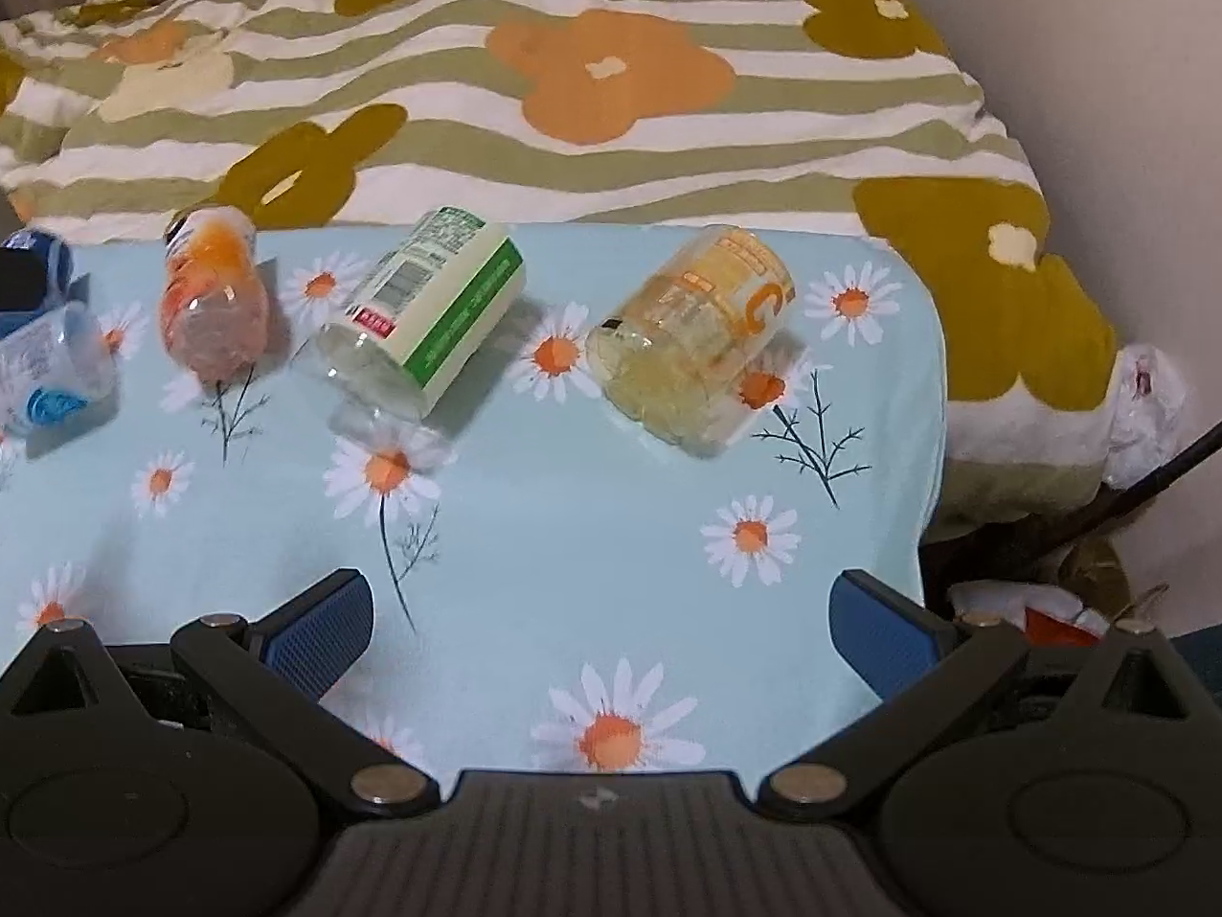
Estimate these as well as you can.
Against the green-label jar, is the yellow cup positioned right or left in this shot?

right

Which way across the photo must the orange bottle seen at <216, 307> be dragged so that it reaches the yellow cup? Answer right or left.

right

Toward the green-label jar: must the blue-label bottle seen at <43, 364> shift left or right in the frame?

right

